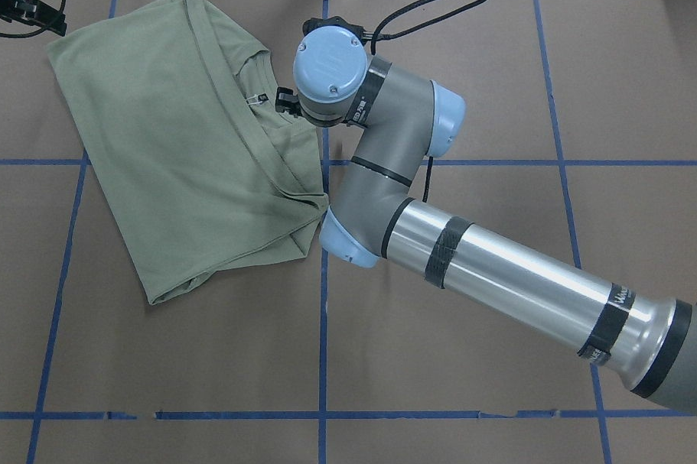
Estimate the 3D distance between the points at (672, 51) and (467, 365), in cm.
70.5
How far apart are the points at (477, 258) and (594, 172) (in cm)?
48.2
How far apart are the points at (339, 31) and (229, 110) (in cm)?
41.7
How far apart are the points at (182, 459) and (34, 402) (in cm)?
23.1
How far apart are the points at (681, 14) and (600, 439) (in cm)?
80.7
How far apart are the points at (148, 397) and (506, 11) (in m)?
0.92
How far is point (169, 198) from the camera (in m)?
0.84
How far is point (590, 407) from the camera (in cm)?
76.4
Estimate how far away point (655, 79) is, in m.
0.97
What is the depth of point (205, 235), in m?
0.83
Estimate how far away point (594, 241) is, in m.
0.85
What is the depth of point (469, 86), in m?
0.96
